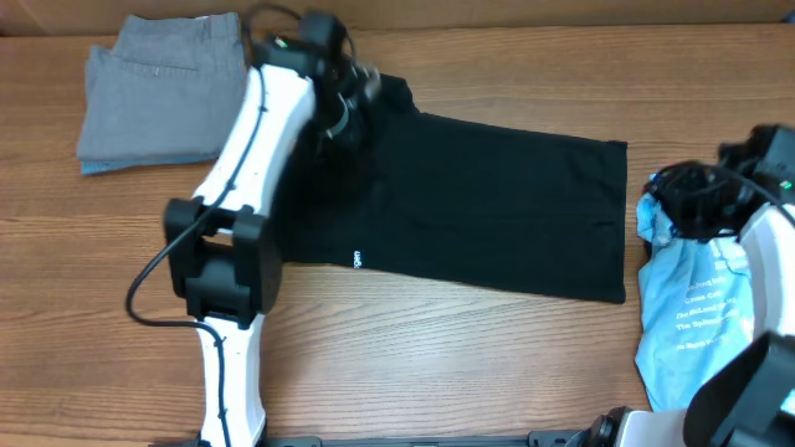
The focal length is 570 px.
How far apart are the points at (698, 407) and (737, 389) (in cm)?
5.7
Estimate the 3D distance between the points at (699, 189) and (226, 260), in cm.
57.8
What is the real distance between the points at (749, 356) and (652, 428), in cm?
20.6
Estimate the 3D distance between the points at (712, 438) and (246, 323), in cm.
42.1
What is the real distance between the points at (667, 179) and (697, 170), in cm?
3.7
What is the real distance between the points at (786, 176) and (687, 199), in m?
0.12
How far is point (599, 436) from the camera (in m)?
0.71
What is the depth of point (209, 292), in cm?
55.3
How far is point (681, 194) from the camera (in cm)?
74.0
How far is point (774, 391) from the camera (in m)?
0.42
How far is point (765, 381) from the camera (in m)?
0.42
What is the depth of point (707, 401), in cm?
47.8
